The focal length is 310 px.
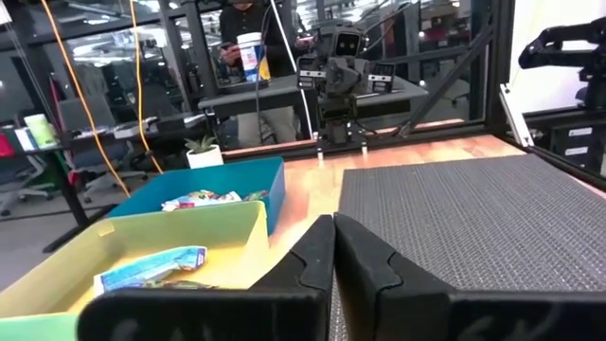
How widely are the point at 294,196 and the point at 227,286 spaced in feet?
0.850

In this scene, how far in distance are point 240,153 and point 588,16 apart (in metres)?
1.020

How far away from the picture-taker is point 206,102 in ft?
3.654

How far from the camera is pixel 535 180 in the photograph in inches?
19.32

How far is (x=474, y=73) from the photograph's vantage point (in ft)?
2.433

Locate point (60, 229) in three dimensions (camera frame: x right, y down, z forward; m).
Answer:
(-2.219, 0.510, 2.742)

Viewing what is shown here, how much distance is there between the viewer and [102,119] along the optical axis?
3.502m

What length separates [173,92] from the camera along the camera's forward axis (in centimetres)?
349.8

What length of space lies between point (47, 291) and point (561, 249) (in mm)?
584

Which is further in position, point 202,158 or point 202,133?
point 202,133

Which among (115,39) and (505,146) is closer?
(505,146)

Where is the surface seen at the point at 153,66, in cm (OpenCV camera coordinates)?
(-174.4, -122.5, 350.1)

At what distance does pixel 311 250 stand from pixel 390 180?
0.526m

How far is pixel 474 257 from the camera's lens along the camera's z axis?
34.6 cm

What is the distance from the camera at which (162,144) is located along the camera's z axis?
7.328ft

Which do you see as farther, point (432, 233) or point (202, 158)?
point (202, 158)

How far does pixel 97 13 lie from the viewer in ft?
11.255

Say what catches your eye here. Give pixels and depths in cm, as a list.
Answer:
- blue bar (151, 268): 38.6 cm
